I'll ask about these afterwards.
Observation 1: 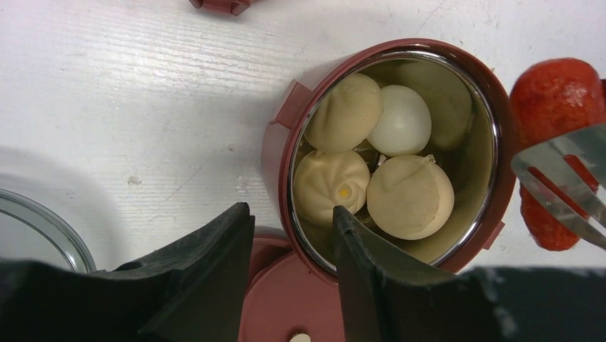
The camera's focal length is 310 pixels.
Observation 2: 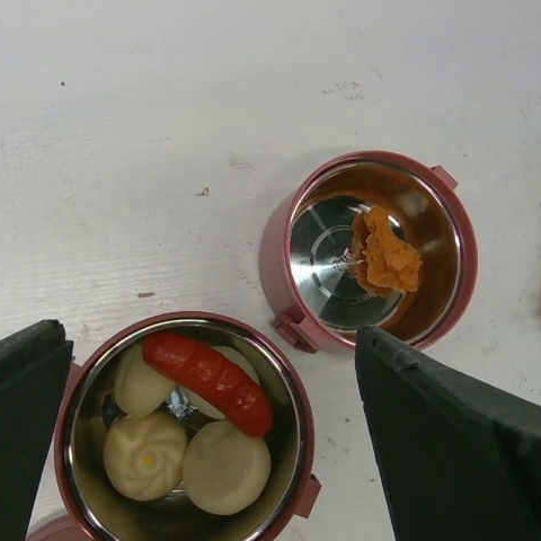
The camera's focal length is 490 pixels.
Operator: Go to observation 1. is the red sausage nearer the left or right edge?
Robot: Right.
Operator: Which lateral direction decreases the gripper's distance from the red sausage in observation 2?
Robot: Left.
